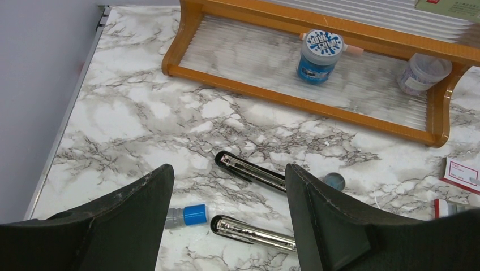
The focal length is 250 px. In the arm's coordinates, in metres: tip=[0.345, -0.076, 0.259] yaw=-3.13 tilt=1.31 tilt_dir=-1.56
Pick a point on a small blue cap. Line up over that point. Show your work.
Small blue cap: at (194, 212)
Spot straight below the gripper: (235, 218)
Error right in the image ≈ -0.058 m
Error up in the image ≈ 0.007 m
Image right, in the arm's axes = (cos(yaw), sin(yaw)) = (cos(-3.13), sin(-3.13)) = (-1.000, -0.012)
Image up, in the arm's axes = (-sin(yaw), cos(yaw)) = (0.012, -1.000)
Move = error right × image right + error up × image up = -0.058 × (-1.000, -0.012) + 0.007 × (0.012, -1.000) = (0.058, -0.006) m
Target = tip + move = (0.345, -0.076) + (0.058, -0.006) = (0.403, -0.082) m
Distance to move = √(0.058² + (-0.006)²) = 0.058 m
Lined up already (within 0.02 m)? 0.058 ≥ 0.02, so no
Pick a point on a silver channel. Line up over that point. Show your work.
Silver channel: at (232, 162)
Spot straight below the gripper: (235, 218)
Error right in the image ≈ -0.005 m
Error up in the image ≈ 0.080 m
Image right, in the arm's axes = (cos(yaw), sin(yaw)) = (cos(-3.13), sin(-3.13)) = (-1.000, -0.012)
Image up, in the arm's axes = (-sin(yaw), cos(yaw)) = (0.012, -1.000)
Move = error right × image right + error up × image up = -0.005 × (-1.000, -0.012) + 0.080 × (0.012, -1.000) = (0.006, -0.080) m
Target = tip + move = (0.345, -0.076) + (0.006, -0.080) = (0.351, -0.156) m
Distance to move = √(0.006² + (-0.080)²) = 0.080 m
Lined up already (within 0.02 m)? 0.080 ≥ 0.02, so no
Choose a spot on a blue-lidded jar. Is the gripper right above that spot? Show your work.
Blue-lidded jar: at (322, 45)
Spot straight below the gripper: (235, 218)
Error right in the image ≈ 0.139 m
Error up in the image ≈ 0.256 m
Image right, in the arm's axes = (cos(yaw), sin(yaw)) = (cos(-3.13), sin(-3.13)) = (-1.000, -0.012)
Image up, in the arm's axes = (-sin(yaw), cos(yaw)) = (0.012, -1.000)
Move = error right × image right + error up × image up = 0.139 × (-1.000, -0.012) + 0.256 × (0.012, -1.000) = (-0.136, -0.258) m
Target = tip + move = (0.345, -0.076) + (-0.136, -0.258) = (0.209, -0.334) m
Distance to move = √((-0.136)² + (-0.258)²) = 0.292 m
Lined up (within 0.02 m)? 0.292 ≥ 0.02, so no
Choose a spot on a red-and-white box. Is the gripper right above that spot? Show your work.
Red-and-white box: at (461, 175)
Spot straight below the gripper: (235, 218)
Error right in the image ≈ 0.357 m
Error up in the image ≈ 0.062 m
Image right, in the arm's axes = (cos(yaw), sin(yaw)) = (cos(-3.13), sin(-3.13)) = (-1.000, -0.012)
Image up, in the arm's axes = (-sin(yaw), cos(yaw)) = (0.012, -1.000)
Move = error right × image right + error up × image up = 0.357 × (-1.000, -0.012) + 0.062 × (0.012, -1.000) = (-0.356, -0.066) m
Target = tip + move = (0.345, -0.076) + (-0.356, -0.066) = (-0.011, -0.142) m
Distance to move = √((-0.356)² + (-0.066)²) = 0.362 m
Lined up (within 0.02 m)? 0.362 ≥ 0.02, so no
